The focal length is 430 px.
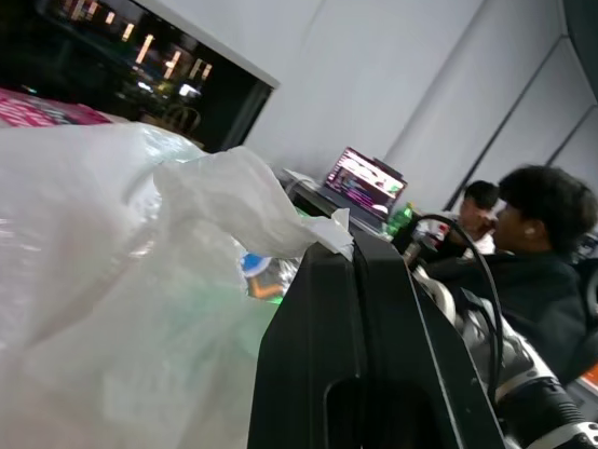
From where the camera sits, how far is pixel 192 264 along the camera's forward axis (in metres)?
0.127

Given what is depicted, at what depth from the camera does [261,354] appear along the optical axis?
6.7cm

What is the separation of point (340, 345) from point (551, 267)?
3.224 ft

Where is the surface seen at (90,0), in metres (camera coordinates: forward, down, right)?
(0.963, -0.512, -0.477)

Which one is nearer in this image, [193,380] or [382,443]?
[382,443]

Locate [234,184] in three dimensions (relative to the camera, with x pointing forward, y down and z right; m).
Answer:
(0.103, -0.010, -0.015)

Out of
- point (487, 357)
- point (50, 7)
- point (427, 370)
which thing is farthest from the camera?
point (50, 7)

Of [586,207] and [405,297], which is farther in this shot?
[586,207]

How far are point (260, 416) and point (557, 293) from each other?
0.969m

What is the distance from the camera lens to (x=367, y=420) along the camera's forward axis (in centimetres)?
5.9

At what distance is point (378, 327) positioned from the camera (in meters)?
0.063

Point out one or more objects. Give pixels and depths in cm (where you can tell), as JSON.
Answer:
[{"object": "open laptop", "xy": [365, 181]}, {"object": "seated person", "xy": [532, 241], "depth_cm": 97.8}]

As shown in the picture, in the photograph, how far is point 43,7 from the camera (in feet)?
2.987

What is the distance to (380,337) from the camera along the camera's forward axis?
62 mm

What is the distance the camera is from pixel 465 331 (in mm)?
298

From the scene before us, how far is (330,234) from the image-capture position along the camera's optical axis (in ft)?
0.286

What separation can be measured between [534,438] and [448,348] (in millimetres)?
298
